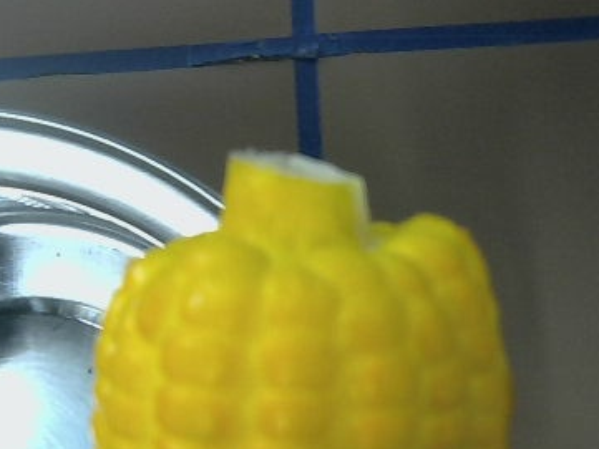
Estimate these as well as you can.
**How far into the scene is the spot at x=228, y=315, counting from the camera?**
roughly 0.102 m

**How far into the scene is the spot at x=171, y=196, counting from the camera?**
roughly 0.197 m

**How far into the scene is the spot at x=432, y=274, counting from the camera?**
roughly 0.113 m

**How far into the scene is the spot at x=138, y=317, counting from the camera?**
roughly 0.107 m

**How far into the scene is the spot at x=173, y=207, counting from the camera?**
roughly 0.197 m

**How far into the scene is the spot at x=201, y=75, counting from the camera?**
roughly 0.329 m

